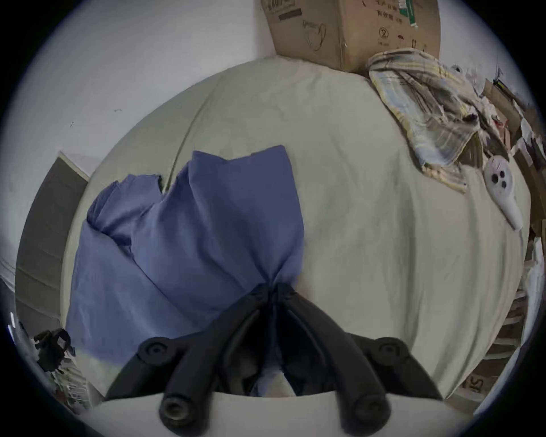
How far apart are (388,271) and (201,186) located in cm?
18.5

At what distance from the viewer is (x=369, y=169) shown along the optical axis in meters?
0.14

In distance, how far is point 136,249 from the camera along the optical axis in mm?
142

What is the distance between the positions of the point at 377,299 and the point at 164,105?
0.96 meters

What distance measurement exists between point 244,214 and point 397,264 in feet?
0.44

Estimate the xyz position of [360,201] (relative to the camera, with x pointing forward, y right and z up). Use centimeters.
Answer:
(12.4, 7.4, 1.5)

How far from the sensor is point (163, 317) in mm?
108

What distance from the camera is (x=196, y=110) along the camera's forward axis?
1.020ft

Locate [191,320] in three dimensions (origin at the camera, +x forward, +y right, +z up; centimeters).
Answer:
(10.8, -6.9, -8.6)

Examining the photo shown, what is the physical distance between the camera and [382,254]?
101 millimetres

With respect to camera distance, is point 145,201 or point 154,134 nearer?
point 145,201

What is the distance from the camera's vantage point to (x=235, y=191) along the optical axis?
154 mm

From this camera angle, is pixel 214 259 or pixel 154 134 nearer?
pixel 214 259

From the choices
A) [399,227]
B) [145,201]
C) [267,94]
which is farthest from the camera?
[267,94]

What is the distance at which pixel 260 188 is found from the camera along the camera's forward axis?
15.0 centimetres

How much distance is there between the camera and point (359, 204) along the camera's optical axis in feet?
0.40

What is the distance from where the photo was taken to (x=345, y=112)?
0.18 m

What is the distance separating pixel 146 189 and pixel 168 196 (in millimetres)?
77

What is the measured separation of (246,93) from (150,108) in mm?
768

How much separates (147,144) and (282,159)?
1.299 ft

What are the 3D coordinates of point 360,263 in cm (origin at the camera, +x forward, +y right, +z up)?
(10.3, 6.3, -3.2)

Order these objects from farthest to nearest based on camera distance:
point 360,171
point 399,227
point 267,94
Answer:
1. point 267,94
2. point 360,171
3. point 399,227
